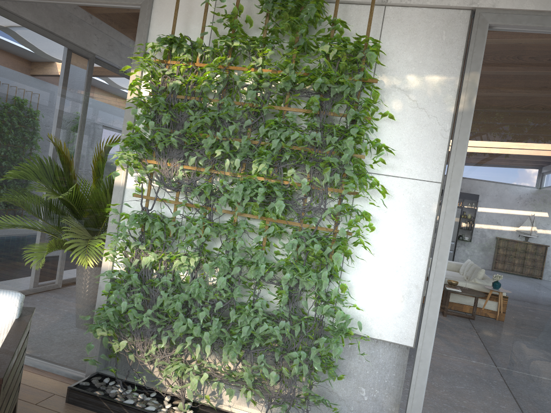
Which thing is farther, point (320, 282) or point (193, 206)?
point (193, 206)

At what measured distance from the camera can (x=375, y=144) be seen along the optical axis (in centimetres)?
262

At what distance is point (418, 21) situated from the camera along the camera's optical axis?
2.71 m

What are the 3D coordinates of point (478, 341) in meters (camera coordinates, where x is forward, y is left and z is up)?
(2.62, -1.11, -0.74)

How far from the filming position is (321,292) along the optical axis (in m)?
2.65

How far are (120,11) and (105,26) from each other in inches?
5.8

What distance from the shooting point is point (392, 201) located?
2.73 metres

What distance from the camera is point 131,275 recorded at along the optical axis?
292cm

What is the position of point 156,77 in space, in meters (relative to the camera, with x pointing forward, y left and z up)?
(3.00, 0.75, 0.81)

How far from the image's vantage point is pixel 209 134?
276 cm

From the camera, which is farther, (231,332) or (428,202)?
(231,332)

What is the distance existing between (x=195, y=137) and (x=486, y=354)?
2070mm

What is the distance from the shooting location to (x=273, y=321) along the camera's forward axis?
277cm

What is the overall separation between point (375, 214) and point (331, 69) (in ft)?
2.79

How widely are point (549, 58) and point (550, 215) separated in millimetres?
838

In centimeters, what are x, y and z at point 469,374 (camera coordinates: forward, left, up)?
(263, -107, -93)

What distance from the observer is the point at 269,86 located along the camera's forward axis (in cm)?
278

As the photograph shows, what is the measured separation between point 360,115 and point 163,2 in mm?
1566

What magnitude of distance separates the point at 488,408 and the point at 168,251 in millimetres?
2031

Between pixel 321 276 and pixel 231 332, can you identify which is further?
pixel 231 332

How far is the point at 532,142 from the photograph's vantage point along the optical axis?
8.40 feet
